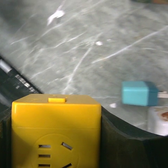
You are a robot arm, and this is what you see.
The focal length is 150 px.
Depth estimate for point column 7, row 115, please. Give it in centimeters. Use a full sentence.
Point column 7, row 115 has a depth from the camera of 9.4 cm.
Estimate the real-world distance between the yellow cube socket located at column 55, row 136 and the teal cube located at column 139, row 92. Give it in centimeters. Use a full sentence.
The yellow cube socket located at column 55, row 136 and the teal cube located at column 139, row 92 are 15.4 cm apart.
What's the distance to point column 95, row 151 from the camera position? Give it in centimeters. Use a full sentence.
From the lens, point column 95, row 151 is about 9.5 cm away.
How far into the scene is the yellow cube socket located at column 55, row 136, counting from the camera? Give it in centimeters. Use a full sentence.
The yellow cube socket located at column 55, row 136 is at a depth of 8.9 cm.
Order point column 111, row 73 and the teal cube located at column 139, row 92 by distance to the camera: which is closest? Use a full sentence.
Looking at point column 111, row 73 and the teal cube located at column 139, row 92, the camera sits closer to the teal cube located at column 139, row 92.
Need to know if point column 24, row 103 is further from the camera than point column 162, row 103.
nope
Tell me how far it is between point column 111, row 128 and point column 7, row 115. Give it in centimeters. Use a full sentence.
The actual distance between point column 111, row 128 and point column 7, row 115 is close to 6.6 cm.
